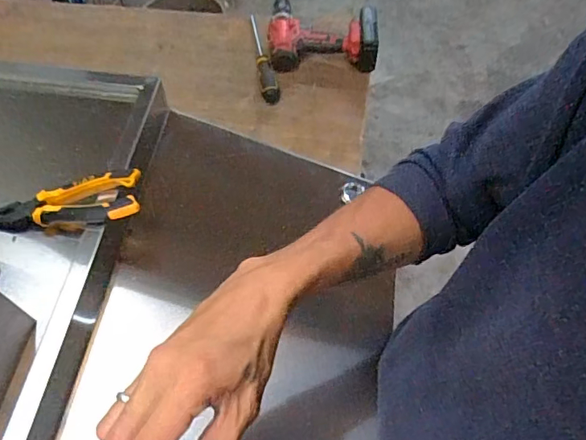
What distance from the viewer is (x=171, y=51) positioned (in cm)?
98.6

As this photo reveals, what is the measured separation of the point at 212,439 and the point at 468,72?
1992mm

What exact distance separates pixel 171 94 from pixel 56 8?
0.360 metres

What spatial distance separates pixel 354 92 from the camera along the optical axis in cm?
93.6

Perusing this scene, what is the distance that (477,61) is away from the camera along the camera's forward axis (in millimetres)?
1987

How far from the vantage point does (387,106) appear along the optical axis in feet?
6.164

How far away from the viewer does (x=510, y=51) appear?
211.2cm

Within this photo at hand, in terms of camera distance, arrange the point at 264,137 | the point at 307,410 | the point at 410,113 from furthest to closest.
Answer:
the point at 410,113 → the point at 264,137 → the point at 307,410

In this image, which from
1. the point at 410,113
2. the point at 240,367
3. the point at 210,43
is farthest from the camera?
the point at 410,113

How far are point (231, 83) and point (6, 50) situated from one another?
48.6 cm

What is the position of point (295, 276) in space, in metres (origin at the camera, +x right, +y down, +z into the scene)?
(0.001, 0.039, 0.333)

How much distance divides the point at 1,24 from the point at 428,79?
1.499 m

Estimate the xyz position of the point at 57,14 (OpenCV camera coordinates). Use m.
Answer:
(-0.496, -0.431, 1.022)

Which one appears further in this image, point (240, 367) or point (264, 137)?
point (264, 137)

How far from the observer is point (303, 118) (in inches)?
35.26

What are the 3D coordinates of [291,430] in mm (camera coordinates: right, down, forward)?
(-2, 282, 639)

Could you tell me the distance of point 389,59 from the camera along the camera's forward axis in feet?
6.533

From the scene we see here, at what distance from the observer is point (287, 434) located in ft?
2.092

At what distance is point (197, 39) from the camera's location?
1.001 meters

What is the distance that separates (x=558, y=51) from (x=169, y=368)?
2.391 m

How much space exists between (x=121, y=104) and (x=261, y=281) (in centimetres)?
36.7

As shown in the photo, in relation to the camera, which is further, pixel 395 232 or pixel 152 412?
pixel 395 232
